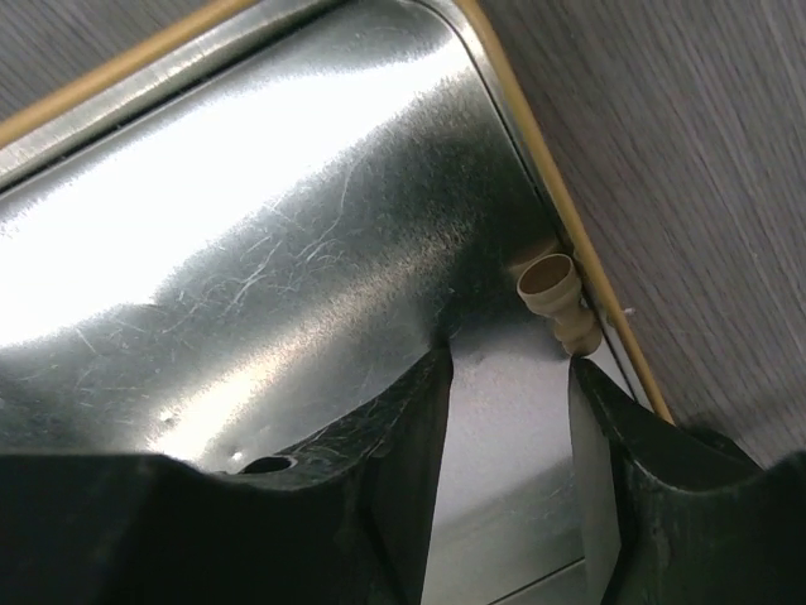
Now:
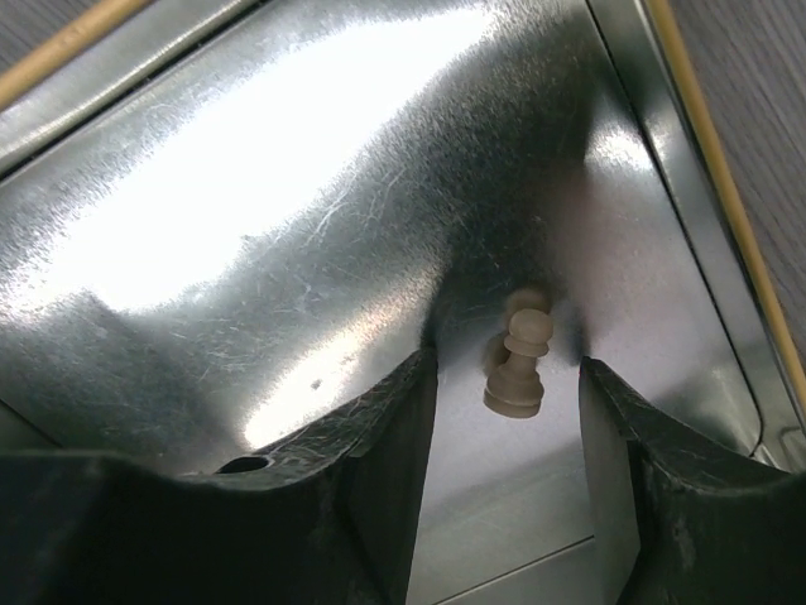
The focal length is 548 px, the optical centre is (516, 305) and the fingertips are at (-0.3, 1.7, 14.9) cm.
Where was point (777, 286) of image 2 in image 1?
[707, 333]
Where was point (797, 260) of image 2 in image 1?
[725, 310]
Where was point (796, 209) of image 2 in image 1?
[726, 262]
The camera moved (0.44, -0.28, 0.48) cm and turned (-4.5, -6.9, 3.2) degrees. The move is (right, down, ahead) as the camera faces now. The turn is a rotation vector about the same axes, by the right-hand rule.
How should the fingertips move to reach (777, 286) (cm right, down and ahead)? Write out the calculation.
Match in image 1: (707, 333)
Lens distortion: small, but there's too little parallax to triangulate reliably
Depth by eye ≈ 15.8 cm
Right of the camera = (x - centre x) × depth / focal length = (777 - 516) × 15.8 / 548 = 7.5 cm
Down from the camera = (y - centre y) × depth / focal length = (286 - 305) × 15.8 / 548 = -0.5 cm
From the fingertips = (right, down, depth) - fingertips = (7.5, -0.5, 15.8) - (-0.3, 1.7, 14.9) = (7.8, -2.2, 0.9) cm
If I closed now, would that point be between the fingertips? no
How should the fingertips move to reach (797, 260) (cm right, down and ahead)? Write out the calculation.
Match in image 1: (725, 310)
Lens distortion: small
Corrected for the turn = (725, 310) rotated by (4.5, 6.9, -3.2) degrees = (804, 252)
Disparity in y = 252 - 260 = -8 px, too small to triangulate
Depth by eye ≈ 15.5 cm
Right of the camera = (x - centre x) × depth / focal length = (797 - 516) × 15.5 / 548 = 7.9 cm
Down from the camera = (y - centre y) × depth / focal length = (260 - 305) × 15.5 / 548 = -1.3 cm
From the fingertips = (right, down, depth) - fingertips = (7.9, -1.3, 15.5) - (-0.3, 1.7, 14.9) = (8.2, -3.0, 0.6) cm
If I closed now, would that point be between the fingertips? no
